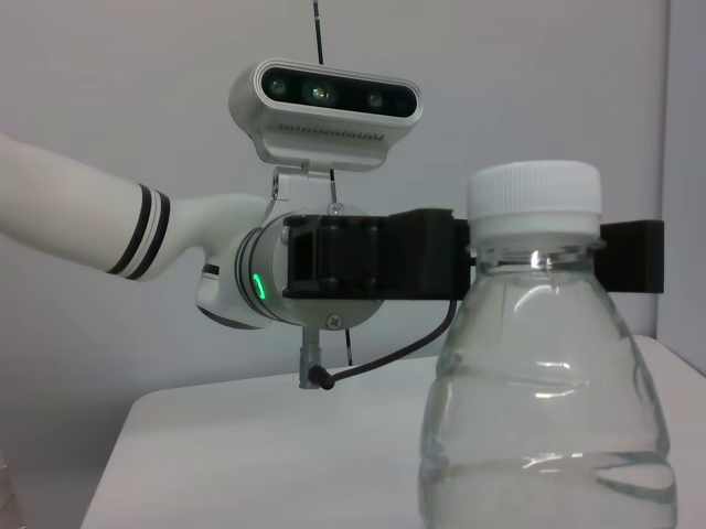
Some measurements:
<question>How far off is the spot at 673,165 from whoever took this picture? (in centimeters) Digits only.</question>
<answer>69.5</answer>
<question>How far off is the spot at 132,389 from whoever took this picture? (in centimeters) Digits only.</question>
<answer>74.5</answer>
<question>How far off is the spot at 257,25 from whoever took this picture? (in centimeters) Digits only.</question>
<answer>63.7</answer>
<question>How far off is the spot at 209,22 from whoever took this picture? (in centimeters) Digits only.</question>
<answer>63.0</answer>
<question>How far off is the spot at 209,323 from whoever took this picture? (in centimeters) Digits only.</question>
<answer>73.3</answer>
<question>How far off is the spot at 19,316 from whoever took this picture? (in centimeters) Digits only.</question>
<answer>69.8</answer>
